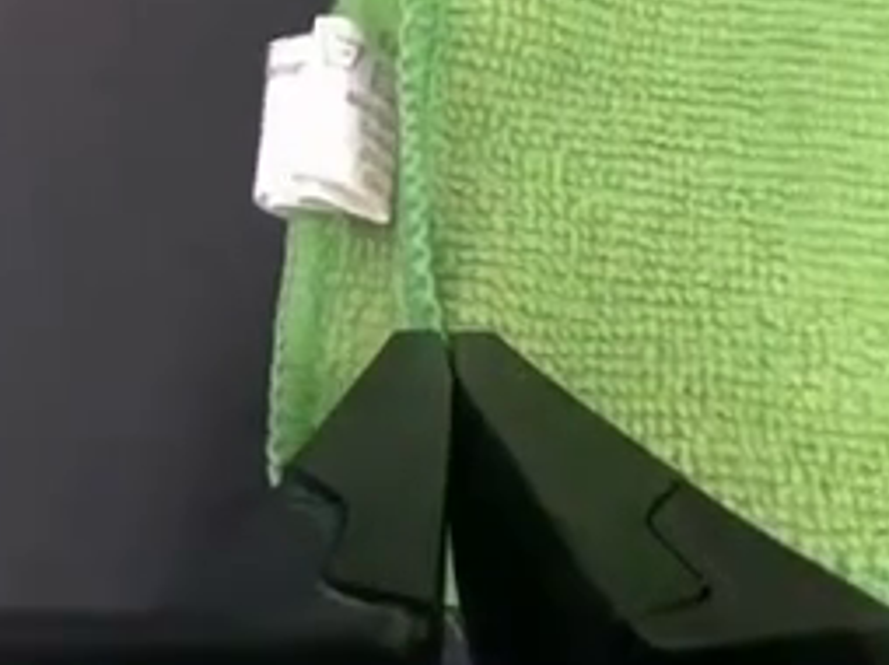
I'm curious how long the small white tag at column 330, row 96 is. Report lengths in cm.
2.0
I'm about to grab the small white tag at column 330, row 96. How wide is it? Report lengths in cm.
1.4
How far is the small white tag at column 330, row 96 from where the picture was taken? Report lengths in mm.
116
